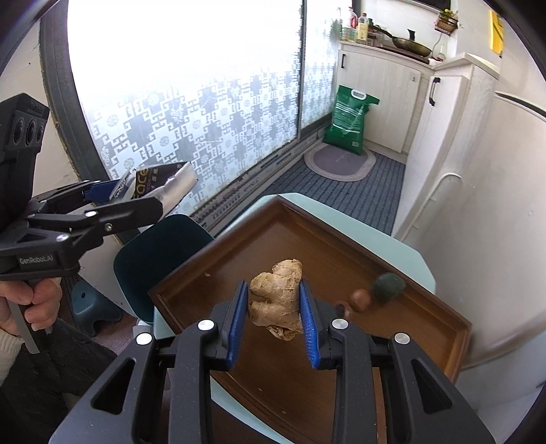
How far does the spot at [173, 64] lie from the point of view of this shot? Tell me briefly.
Maybe 13.4in.
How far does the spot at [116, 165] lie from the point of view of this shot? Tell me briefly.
Maybe 14.2in.
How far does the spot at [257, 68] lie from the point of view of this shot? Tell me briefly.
Maybe 22.2in.
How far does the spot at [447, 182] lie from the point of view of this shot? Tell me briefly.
Maybe 15.0in.
